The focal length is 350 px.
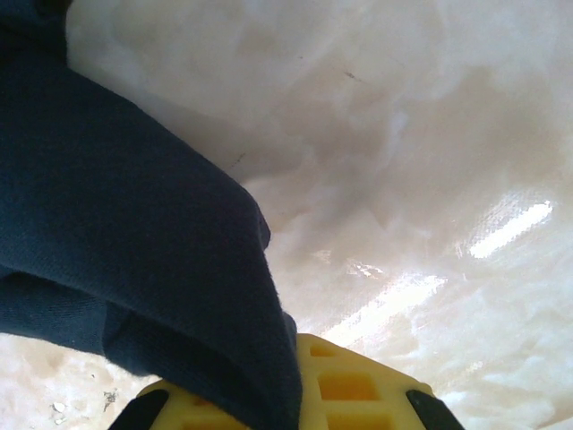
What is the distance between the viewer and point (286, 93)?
0.12 metres

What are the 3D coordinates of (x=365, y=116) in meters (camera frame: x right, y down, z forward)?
(0.026, -0.034, 0.117)

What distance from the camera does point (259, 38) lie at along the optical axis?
0.12 metres

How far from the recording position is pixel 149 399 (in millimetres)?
61

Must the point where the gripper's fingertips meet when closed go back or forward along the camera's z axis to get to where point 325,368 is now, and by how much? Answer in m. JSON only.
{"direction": "back", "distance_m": 0.022}

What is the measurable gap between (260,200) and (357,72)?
56mm

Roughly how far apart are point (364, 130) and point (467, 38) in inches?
1.56

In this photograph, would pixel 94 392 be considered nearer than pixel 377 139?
No

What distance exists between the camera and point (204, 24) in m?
0.12

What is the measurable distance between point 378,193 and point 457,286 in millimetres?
43

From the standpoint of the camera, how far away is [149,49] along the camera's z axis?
0.13 meters

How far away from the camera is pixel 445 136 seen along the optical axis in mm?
112

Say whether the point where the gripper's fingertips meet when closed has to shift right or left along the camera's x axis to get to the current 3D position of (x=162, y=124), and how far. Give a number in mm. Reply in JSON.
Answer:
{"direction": "left", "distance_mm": 49}

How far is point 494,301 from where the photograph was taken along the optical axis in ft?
0.40

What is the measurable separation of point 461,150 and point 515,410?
100mm

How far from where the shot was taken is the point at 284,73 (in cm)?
12.0

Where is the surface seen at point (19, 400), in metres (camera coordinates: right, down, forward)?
(-0.158, 0.108, 0.206)

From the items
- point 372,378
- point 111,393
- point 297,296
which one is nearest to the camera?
point 372,378

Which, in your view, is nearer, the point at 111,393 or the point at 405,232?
the point at 405,232

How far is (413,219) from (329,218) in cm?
2.9

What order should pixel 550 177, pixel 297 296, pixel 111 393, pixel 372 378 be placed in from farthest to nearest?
pixel 111 393 → pixel 297 296 → pixel 550 177 → pixel 372 378

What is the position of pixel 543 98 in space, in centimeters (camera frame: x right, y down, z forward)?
(7.6, -3.6, 10.3)

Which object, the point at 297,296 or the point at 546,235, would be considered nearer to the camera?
the point at 546,235

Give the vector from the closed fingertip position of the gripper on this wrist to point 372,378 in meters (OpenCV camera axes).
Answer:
(0.016, -0.004, -0.025)

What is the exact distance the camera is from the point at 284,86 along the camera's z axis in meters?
0.12

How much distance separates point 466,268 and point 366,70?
0.246 ft

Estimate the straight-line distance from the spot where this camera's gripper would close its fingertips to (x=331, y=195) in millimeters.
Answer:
57
